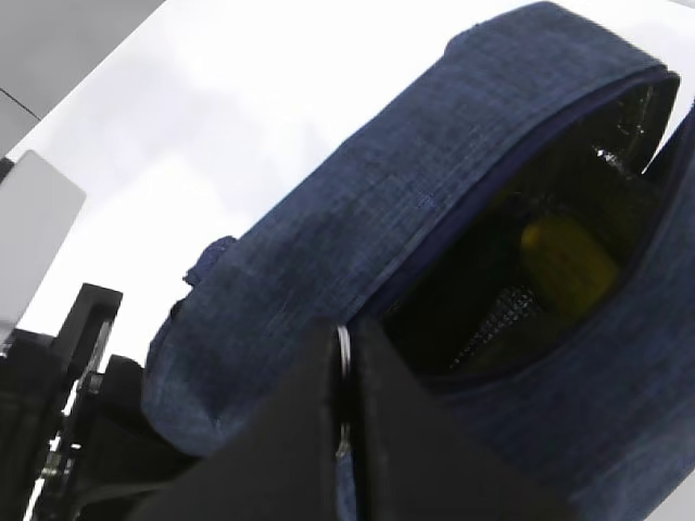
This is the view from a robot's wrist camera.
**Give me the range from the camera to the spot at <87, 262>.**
~452 mm.

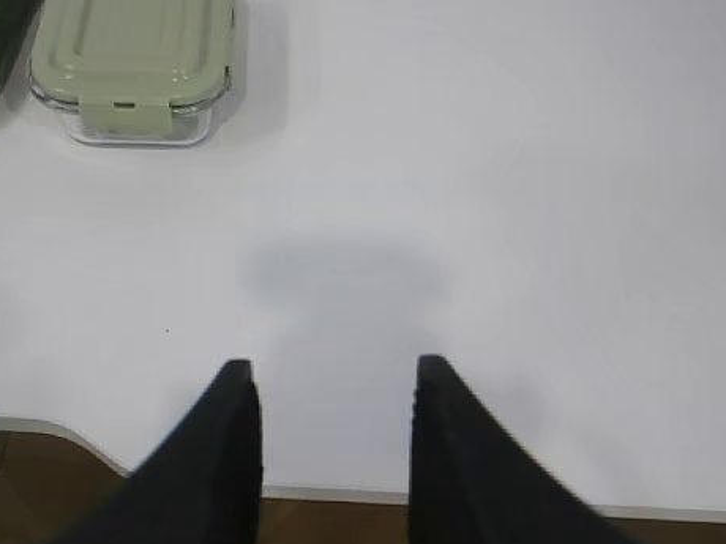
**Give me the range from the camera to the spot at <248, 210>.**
~422 mm.

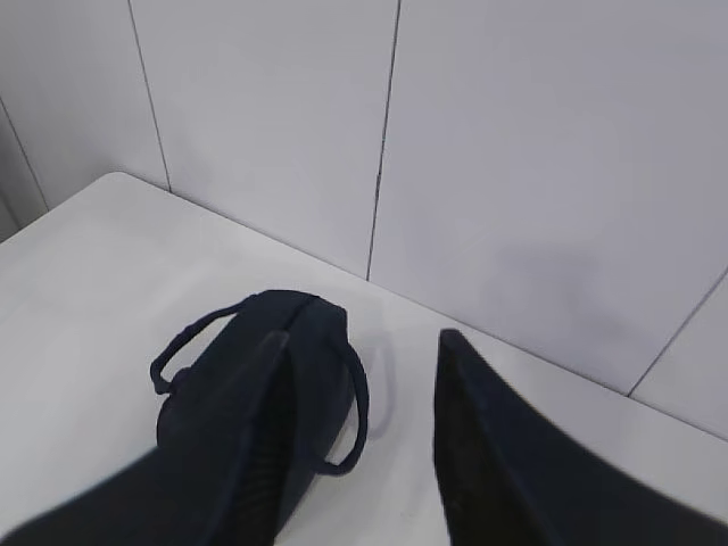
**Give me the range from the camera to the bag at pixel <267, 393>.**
~93 mm.

